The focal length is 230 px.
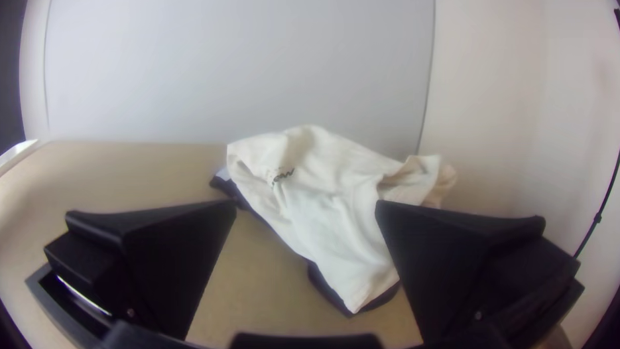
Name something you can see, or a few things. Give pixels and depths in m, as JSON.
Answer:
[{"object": "white cloth", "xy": [319, 194], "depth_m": 0.249}]

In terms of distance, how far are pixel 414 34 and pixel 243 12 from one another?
0.568m

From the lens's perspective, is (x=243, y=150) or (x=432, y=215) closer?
(x=432, y=215)

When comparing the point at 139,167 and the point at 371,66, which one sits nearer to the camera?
the point at 139,167

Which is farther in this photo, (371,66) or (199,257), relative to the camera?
(371,66)

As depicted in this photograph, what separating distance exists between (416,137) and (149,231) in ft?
2.895

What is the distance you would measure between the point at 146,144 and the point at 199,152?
192 mm

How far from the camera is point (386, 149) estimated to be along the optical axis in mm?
802

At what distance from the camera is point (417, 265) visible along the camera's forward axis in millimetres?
73

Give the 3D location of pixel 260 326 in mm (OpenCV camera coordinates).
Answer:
(-43, 140, 170)

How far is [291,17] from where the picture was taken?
553 mm

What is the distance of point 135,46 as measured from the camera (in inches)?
20.02

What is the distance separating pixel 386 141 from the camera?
2.578 ft

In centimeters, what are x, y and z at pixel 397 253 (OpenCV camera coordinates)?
(3.7, 3.5, 8.8)

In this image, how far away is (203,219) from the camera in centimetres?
7.7

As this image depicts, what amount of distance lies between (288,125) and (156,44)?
53.4cm

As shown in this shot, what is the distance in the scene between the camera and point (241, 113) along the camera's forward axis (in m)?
0.677

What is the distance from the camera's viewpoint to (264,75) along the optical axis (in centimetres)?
63.0
